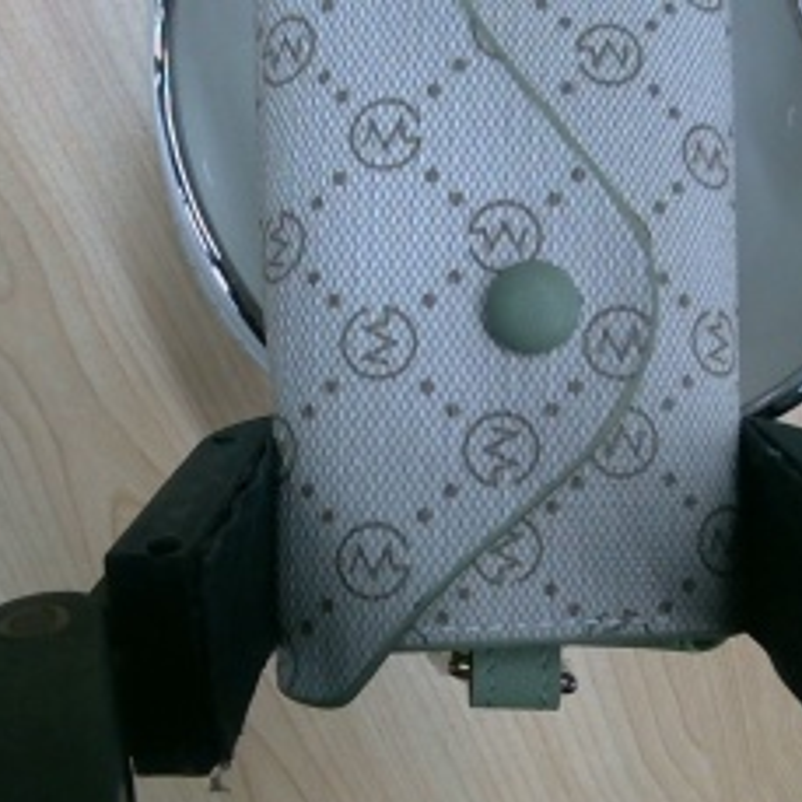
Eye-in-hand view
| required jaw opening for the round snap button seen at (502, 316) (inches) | 0.4 |
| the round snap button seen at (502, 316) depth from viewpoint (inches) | 3.1 |
